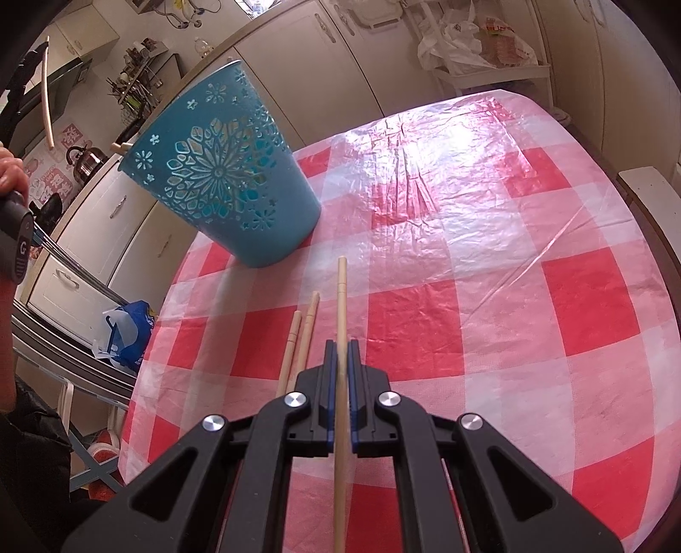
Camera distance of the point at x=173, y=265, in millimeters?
Approximately 1153 millimeters.
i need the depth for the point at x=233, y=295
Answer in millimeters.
Looks like 234 millimeters.
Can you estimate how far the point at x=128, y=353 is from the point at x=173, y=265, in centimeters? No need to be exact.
roughly 74 centimeters
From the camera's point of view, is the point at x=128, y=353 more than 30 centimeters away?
yes
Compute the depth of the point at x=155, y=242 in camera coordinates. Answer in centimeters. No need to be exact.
Maybe 106 centimeters.
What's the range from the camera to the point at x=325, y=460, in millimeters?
About 119 millimeters.
